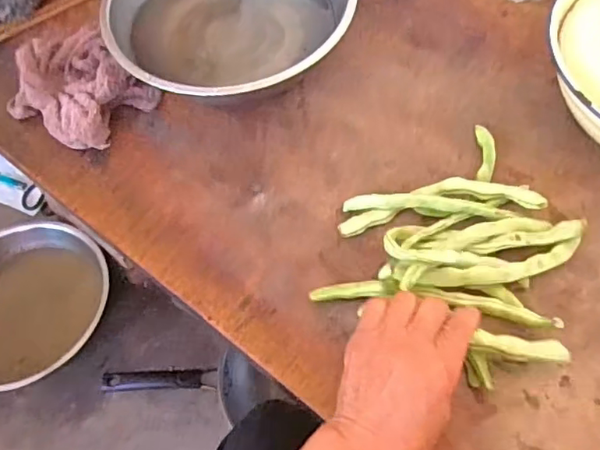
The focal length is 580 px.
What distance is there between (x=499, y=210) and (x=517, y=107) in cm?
12.8

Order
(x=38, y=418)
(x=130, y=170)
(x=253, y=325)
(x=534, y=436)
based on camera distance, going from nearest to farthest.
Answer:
(x=534, y=436) → (x=253, y=325) → (x=130, y=170) → (x=38, y=418)

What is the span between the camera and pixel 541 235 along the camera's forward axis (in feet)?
1.506

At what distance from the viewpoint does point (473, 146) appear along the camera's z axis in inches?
20.40

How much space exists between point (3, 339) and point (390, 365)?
2.831 ft

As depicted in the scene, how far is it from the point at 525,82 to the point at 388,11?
0.551ft

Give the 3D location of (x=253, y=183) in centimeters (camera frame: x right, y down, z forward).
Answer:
(-4.2, -3.8, 52.1)

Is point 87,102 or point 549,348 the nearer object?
point 549,348

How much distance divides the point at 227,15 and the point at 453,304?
383 millimetres

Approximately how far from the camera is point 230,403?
3.147 ft

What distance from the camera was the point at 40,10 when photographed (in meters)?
0.620

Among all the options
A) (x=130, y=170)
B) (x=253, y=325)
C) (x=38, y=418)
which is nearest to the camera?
(x=253, y=325)

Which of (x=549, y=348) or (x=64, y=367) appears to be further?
(x=64, y=367)

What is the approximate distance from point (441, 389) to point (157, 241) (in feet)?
0.884

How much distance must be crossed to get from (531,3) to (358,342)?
17.18 inches

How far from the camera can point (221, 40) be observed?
23.04 inches

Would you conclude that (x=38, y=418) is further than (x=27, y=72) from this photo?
Yes

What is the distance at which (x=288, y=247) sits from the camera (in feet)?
1.616

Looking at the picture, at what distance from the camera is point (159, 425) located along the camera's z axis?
39.29 inches

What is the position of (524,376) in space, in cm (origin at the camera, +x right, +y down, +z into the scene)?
(16.5, 11.1, 42.6)

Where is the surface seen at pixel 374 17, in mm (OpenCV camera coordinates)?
(80, -225, 613)

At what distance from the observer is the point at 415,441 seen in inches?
14.09

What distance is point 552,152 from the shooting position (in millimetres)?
515
